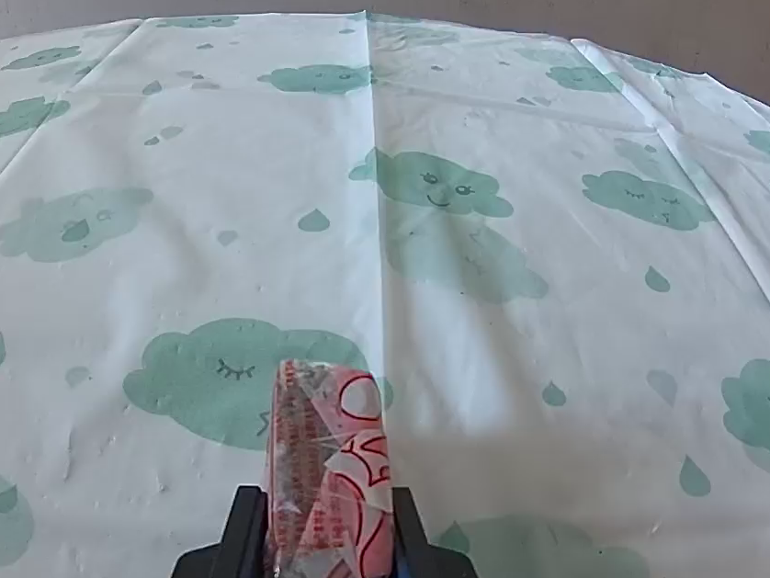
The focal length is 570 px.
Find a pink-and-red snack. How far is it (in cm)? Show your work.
Pixel: (330, 508)
Opposite edges: (267, 497), (390, 497)
Size in the image = 390 - 267 = 123 px
Physical size ~ 2.2 cm
Depth = focal length * physical size / size in the image = 570 * 2.2 / 123 = 10.2 cm
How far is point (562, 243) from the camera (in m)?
0.199
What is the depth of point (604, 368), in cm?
15.9
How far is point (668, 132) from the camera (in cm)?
27.3
